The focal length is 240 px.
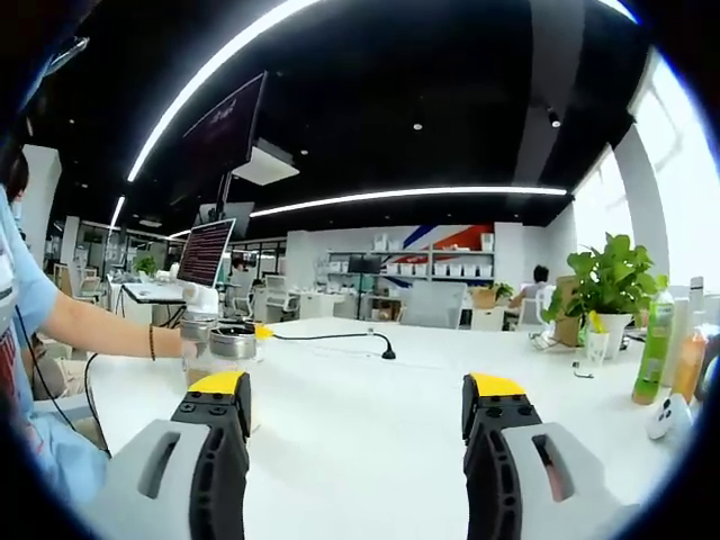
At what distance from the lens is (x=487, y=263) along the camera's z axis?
4580 millimetres

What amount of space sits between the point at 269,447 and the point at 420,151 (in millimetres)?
3444

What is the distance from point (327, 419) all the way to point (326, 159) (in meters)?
3.507

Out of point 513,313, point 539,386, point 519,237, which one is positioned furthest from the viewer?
point 519,237

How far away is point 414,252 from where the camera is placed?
5.339m

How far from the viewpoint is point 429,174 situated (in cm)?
361.1

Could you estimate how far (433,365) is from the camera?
0.530m

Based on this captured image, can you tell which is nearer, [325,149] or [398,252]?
[325,149]

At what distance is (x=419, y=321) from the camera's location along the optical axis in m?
1.607

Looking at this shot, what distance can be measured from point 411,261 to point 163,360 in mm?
5351

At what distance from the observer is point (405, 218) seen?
18.492 feet

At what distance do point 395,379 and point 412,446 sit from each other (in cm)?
22.5

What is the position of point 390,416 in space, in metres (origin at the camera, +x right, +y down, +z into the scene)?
(0.047, 0.209, 0.285)

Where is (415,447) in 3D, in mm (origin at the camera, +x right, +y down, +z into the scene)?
(66, 204, 208)

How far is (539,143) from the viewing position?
6.934ft

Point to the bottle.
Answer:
(231, 366)

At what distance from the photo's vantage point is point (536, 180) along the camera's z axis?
118.56 inches

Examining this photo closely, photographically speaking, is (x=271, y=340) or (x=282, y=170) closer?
(x=271, y=340)
